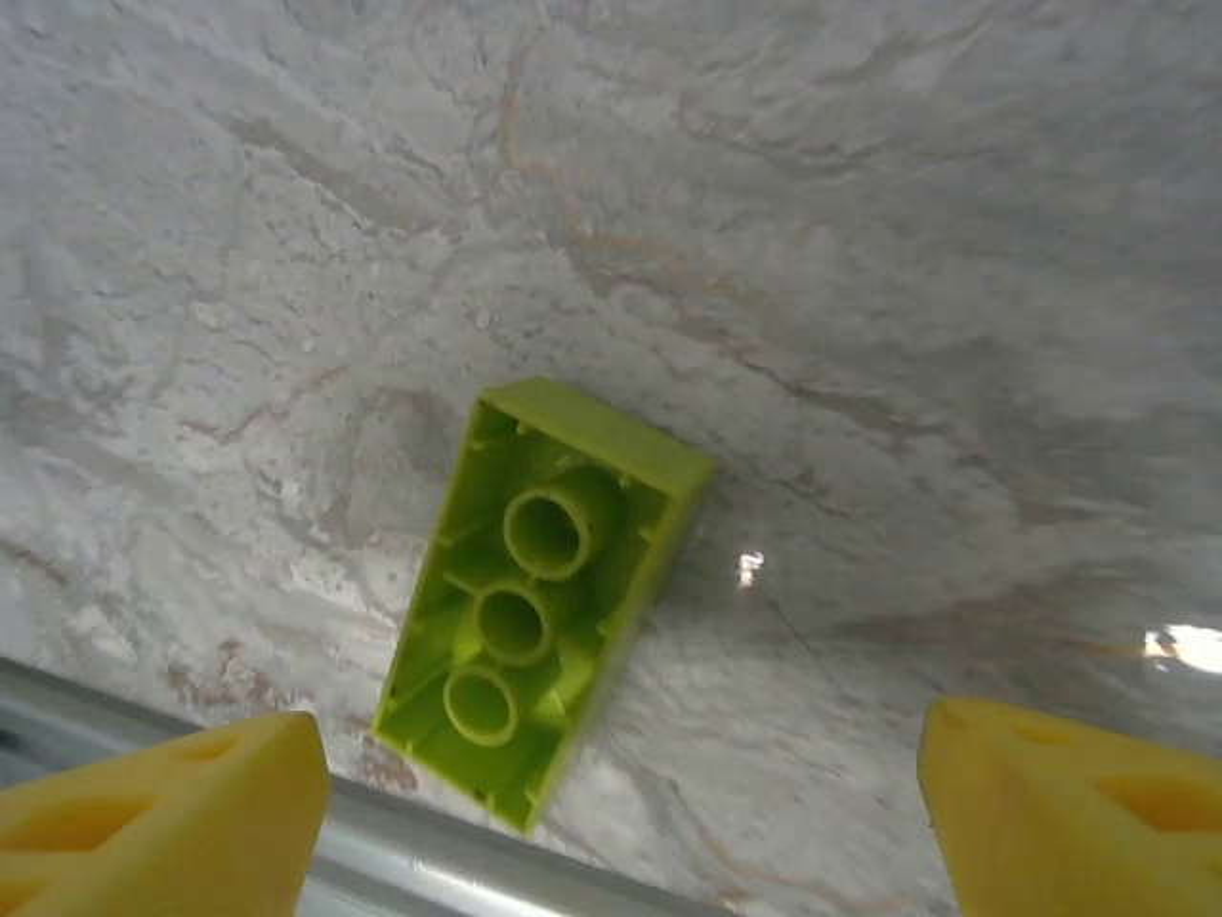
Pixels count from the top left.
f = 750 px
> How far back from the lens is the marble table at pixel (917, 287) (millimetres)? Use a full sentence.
Seen from the camera, the marble table at pixel (917, 287) lies at a depth of 101 millimetres.
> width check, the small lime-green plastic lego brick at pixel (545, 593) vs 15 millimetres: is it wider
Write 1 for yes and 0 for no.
1
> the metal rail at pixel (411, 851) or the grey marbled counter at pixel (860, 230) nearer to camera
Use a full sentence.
When the metal rail at pixel (411, 851) and the grey marbled counter at pixel (860, 230) are compared by distance to the camera, the closer is the grey marbled counter.
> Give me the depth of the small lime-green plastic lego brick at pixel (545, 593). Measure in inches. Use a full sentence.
The estimated depth of the small lime-green plastic lego brick at pixel (545, 593) from the camera is 4.3 inches.
